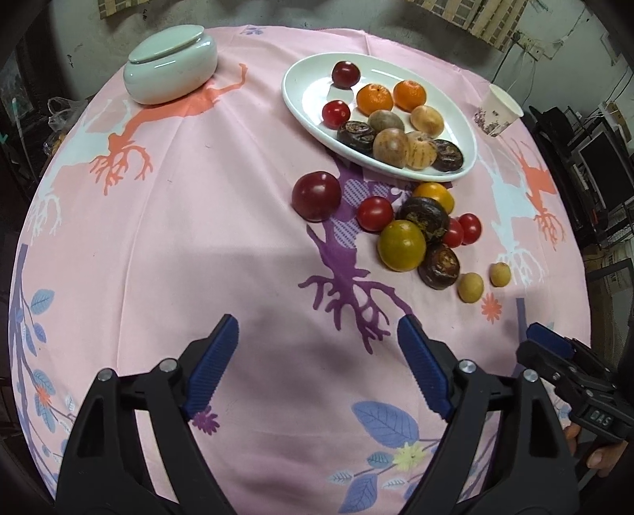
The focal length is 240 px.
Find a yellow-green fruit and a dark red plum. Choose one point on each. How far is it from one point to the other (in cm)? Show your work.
Yellow-green fruit: at (401, 246), depth ≈ 17.6 cm
Dark red plum: at (316, 195), depth ≈ 18.0 cm
Offset across the image ≈ 7.4 cm
Depth offset = 18.0 - 17.6 = 0.4 cm
Distance = √(offset across the image² + depth offset²) = √(7.4² + 0.4²) = 7.4 cm
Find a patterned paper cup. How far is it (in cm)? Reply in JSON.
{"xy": [497, 111], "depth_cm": 25.1}
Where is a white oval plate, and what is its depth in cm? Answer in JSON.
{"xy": [305, 71], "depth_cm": 25.5}
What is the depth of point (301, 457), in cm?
13.7
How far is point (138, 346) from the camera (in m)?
0.144
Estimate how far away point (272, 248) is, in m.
0.191
